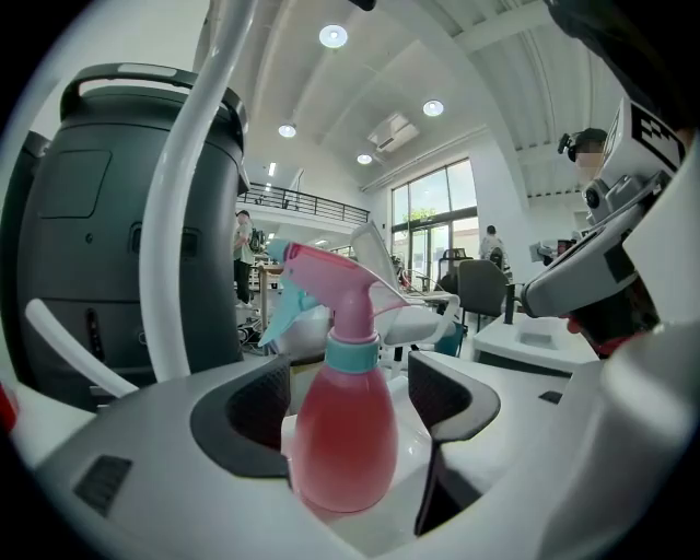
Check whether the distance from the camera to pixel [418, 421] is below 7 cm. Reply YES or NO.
NO

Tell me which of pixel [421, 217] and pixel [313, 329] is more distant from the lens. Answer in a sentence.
I think pixel [421, 217].

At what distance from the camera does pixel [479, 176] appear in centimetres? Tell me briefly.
324 cm, roughly.

